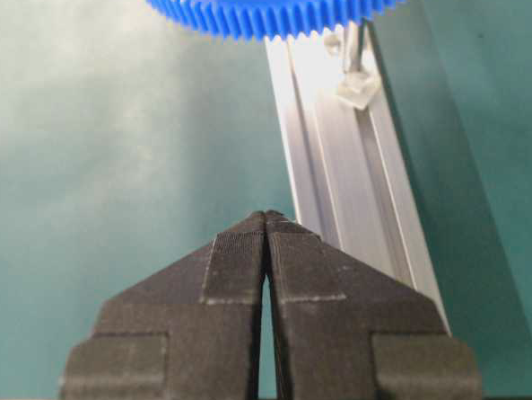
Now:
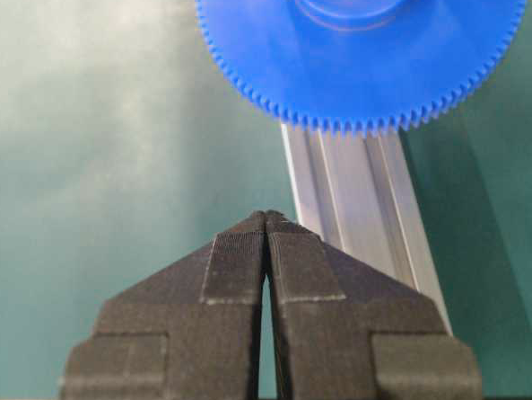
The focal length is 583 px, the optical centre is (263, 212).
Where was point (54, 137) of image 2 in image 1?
[54, 144]
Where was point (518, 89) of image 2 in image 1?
[517, 97]
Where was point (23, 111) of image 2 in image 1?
[24, 118]
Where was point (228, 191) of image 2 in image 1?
[229, 199]
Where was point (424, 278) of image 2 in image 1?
[425, 285]
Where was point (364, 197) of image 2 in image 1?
[365, 205]
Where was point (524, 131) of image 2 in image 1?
[523, 139]
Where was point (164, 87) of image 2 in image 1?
[165, 95]
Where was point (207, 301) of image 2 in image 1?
on the gripper
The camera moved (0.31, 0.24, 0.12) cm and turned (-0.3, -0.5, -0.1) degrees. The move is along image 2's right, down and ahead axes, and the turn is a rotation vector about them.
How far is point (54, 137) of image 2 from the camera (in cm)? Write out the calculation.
Match in image 1: (54, 144)
Lens distortion: small
With the camera's turn undone = (54, 144) rotated by (0.3, 0.5, 0.1) degrees = (60, 141)
Disparity in x = 60 − 54 = 6 px, too small to triangulate
Depth ≈ 35.8 cm
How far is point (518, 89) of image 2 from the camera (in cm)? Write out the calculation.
Match in image 1: (517, 97)
Lens distortion: small
With the camera's turn undone = (517, 97) rotated by (0.3, 0.5, 0.1) degrees = (524, 94)
Disparity in x = 524 − 518 = 6 px, too small to triangulate
Depth ≈ 33.6 cm
